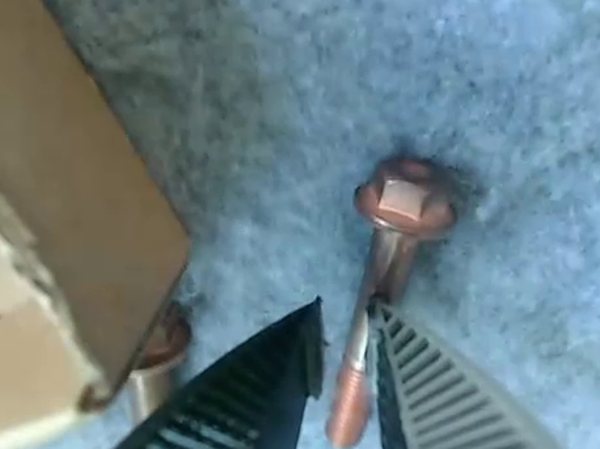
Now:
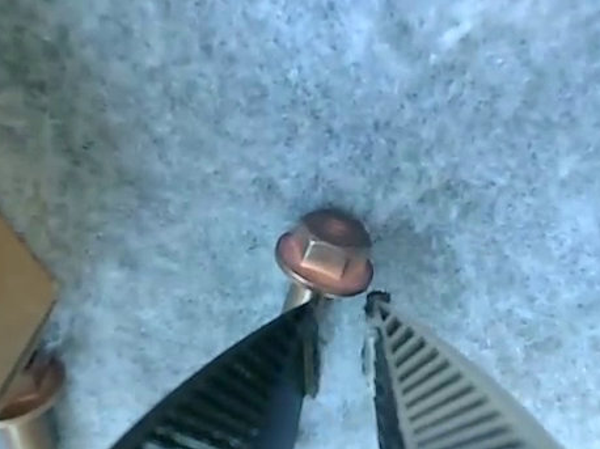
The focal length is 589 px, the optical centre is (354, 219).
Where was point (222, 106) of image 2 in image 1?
[367, 57]
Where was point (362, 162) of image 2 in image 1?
[502, 120]
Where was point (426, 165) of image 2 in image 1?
[569, 125]
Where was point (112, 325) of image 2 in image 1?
[240, 285]
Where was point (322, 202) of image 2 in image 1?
[456, 161]
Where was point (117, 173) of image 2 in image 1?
[259, 126]
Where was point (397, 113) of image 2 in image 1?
[543, 68]
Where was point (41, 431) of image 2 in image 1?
[164, 390]
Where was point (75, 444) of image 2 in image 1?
hidden
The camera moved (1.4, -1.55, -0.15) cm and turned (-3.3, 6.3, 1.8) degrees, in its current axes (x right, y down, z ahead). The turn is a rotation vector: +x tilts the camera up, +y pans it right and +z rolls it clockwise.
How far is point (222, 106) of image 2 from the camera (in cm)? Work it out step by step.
Same point in image 1: (367, 57)
Lens distortion: small
Corrected for the turn = (367, 57) rotated by (3.3, -6.3, -1.8) degrees = (296, 20)
Shift in y = 20 - 106 = -86 px
Pixels from centre = 20 - 219 = -199 px
Depth = (focal length * move down - pixels from centre * move ahead) / shift = (589 * (-1.55) - (-199) * (-0.15)) / (-86) = (-912.95 - 29.85) / (-86) = -942.8 / (-86) = 11.0 cm
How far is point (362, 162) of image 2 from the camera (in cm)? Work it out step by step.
Same point in image 1: (502, 120)
Lens distortion: small
Corrected for the turn = (502, 120) rotated by (3.3, -6.3, -1.8) degrees = (432, 84)
Shift in y = 84 - 162 = -78 px
Pixels from centre = 84 - 219 = -135 px
Depth = (focal length * move down - pixels from centre * move ahead) / shift = (589 * (-1.55) - (-135) * (-0.15)) / (-78) = (-912.95 - 20.25) / (-78) = -933.2 / (-78) = 12.0 cm
